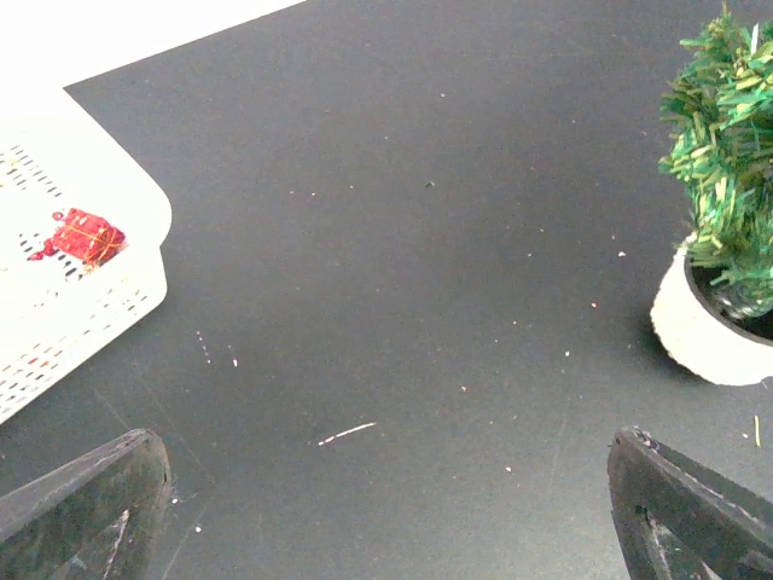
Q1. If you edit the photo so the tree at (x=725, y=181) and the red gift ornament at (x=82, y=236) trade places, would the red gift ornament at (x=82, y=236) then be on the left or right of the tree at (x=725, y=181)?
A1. right

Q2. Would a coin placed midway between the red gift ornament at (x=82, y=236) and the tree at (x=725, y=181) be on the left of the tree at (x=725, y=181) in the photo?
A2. yes

